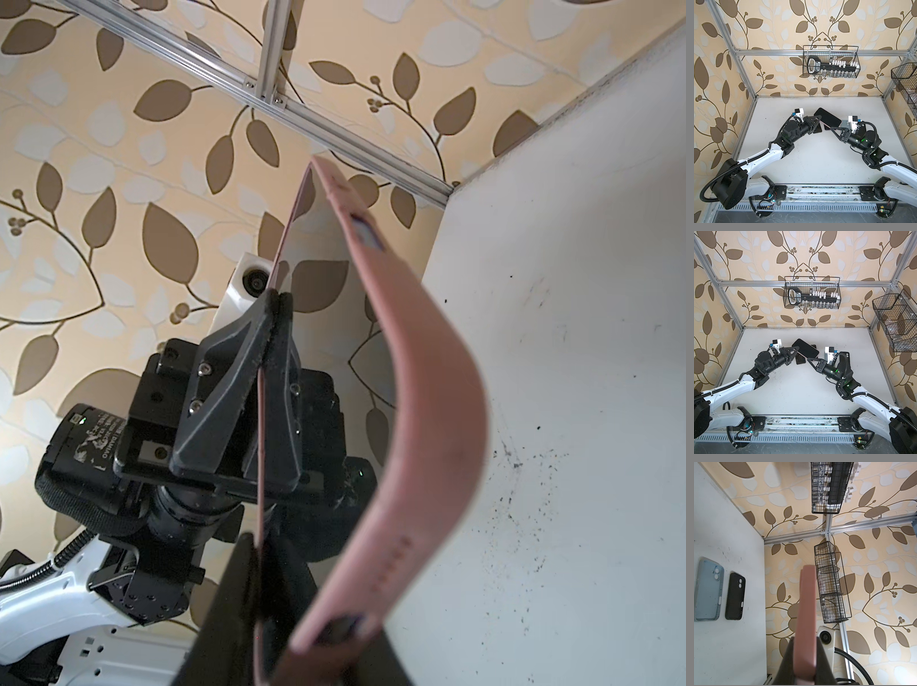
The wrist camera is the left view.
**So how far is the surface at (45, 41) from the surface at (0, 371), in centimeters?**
Approx. 57.8 centimeters

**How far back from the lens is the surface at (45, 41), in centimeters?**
Approx. 63.8 centimeters

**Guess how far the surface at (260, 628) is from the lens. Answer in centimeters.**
Approx. 7.6 centimeters

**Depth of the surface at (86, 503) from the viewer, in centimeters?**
Approx. 22.7 centimeters

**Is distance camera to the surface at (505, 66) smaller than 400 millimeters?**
No

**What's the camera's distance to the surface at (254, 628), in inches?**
Approx. 2.9 inches

